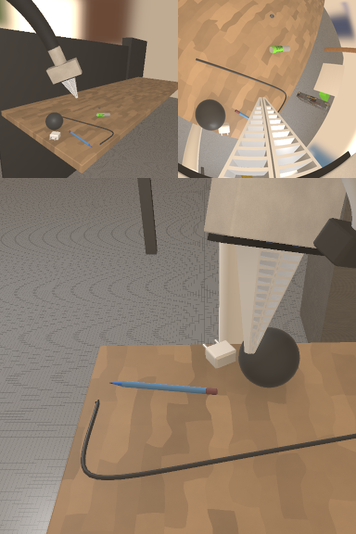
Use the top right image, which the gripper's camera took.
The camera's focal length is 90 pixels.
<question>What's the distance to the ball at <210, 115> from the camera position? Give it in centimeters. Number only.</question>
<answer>13.5</answer>
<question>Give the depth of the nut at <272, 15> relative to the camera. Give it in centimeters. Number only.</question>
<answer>21.5</answer>
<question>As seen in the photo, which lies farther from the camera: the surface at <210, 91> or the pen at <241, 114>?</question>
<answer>pen at <241, 114></answer>
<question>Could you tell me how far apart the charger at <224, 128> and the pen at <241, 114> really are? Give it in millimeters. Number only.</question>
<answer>67</answer>
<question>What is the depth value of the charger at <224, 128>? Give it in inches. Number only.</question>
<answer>8.1</answer>
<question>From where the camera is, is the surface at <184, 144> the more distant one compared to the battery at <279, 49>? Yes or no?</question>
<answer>yes</answer>
